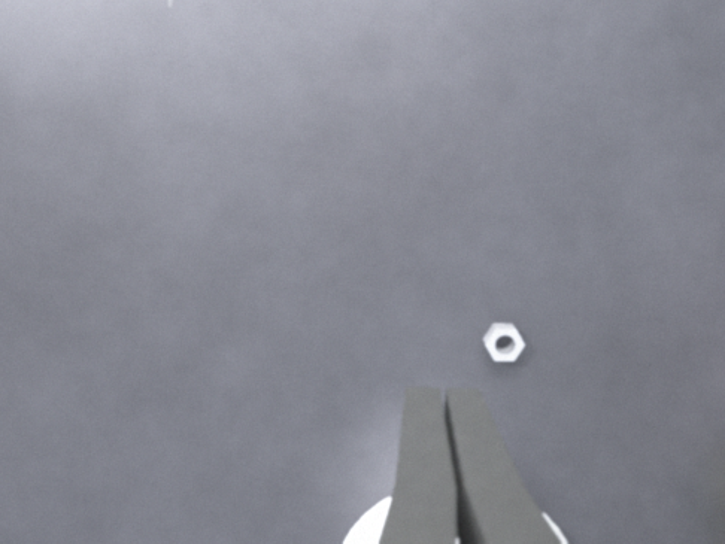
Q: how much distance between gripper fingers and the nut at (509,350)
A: 11.8cm
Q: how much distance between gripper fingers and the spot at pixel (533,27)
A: 15.1cm
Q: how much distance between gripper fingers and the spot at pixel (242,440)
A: 15.4cm
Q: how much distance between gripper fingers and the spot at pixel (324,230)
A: 12.2cm
